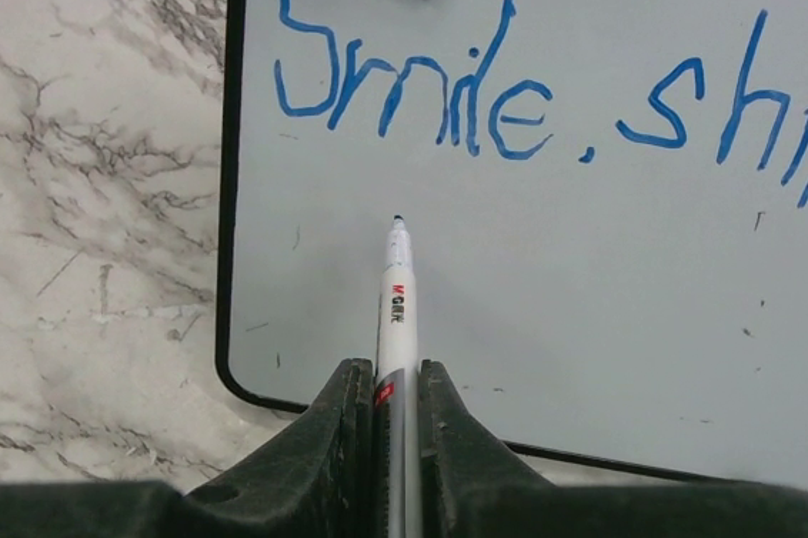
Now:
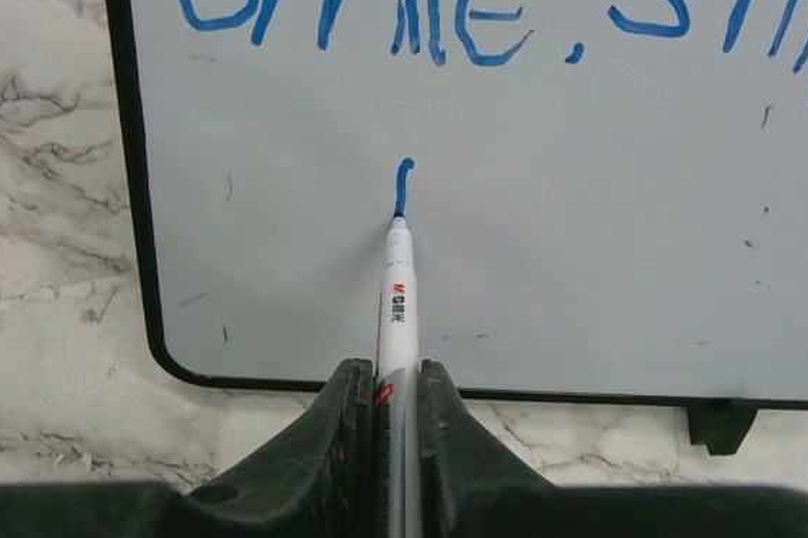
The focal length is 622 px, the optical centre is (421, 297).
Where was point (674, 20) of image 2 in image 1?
[673, 135]
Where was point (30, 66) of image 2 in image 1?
[159, 129]
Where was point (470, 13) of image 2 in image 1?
[501, 117]
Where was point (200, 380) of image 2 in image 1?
[253, 399]
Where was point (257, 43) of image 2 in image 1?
[331, 128]
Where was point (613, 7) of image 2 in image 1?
[620, 121]
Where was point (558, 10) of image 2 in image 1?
[574, 120]
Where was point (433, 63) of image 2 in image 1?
[469, 154]
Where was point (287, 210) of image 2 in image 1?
[342, 261]
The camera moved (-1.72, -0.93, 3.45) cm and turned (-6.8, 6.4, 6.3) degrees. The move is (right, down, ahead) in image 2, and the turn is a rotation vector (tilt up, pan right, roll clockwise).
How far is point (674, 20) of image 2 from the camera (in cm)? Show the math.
Same point in image 1: (673, 135)
Lens distortion: small
Corrected for the turn = (673, 135) rotated by (6.8, -6.4, -6.3) degrees = (581, 38)
Shift in x = 581 − 674 = -93 px
Pixels from centre = 581 − 421 = 160 px
Depth = (focal length × move right − pixels from centre × move ahead) / shift = (622 × (-1.72) − 160 × 3.45) / (-93) = (-1069.84 − 552) / (-93) = -1621.84 / (-93) = 17.4 cm
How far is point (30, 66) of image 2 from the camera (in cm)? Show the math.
Same point in image 1: (159, 129)
Lens distortion: small
Corrected for the turn = (159, 129) rotated by (6.8, -6.4, -6.3) degrees = (37, 72)
Shift in x = 37 − 30 = 7 px, too small to triangulate
Depth ≈ 27.9 cm
